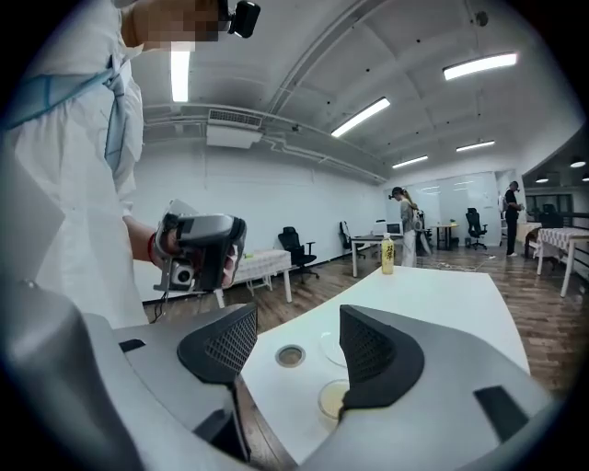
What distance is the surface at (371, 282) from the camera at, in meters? 0.561 m
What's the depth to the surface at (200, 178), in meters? 2.127 m
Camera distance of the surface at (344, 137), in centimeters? 329.8 cm
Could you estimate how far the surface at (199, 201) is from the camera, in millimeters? 2142 mm
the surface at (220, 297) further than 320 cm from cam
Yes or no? no
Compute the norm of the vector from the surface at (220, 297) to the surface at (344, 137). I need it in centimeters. 454.0 cm
